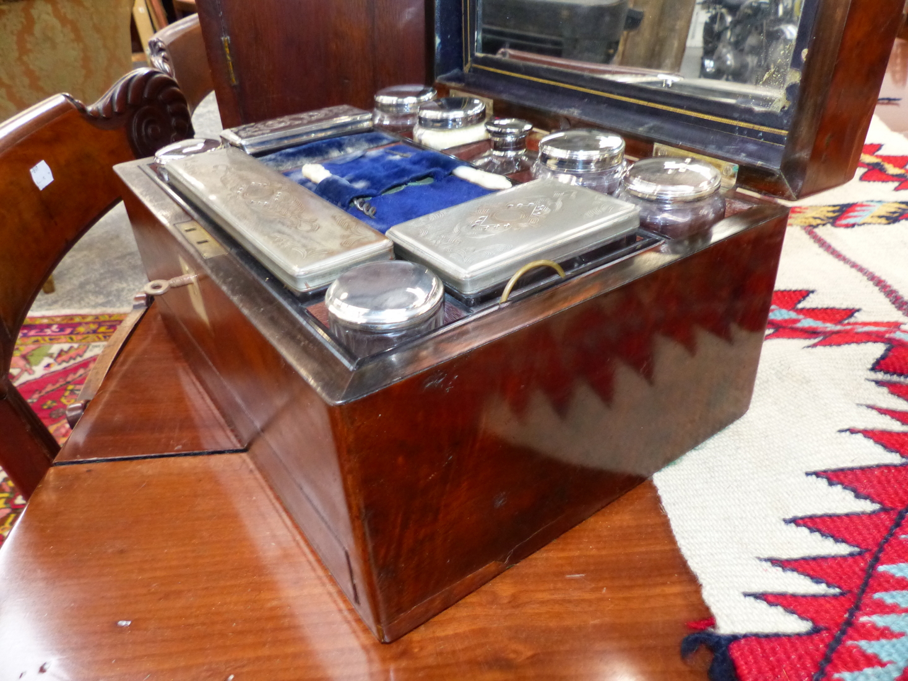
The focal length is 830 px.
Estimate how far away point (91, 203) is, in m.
0.67
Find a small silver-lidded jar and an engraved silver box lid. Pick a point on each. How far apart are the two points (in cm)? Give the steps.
Small silver-lidded jar: pixel (384, 305), depth ~ 35.5 cm
Engraved silver box lid: pixel (512, 231), depth ~ 40.6 cm
Gap in the image plane ~ 6.9 cm
Depth gap = 40.6 - 35.5 = 5.1 cm
Straight-line distance = sqrt(gap in the image plane**2 + depth gap**2) = sqrt(6.9**2 + 5.1**2) = 8.6 cm
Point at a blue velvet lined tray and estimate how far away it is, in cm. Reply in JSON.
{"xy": [379, 176], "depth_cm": 53.2}
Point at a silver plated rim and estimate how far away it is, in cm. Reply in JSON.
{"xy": [390, 315], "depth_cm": 35.1}
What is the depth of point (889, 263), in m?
0.64
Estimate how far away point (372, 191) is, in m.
0.51
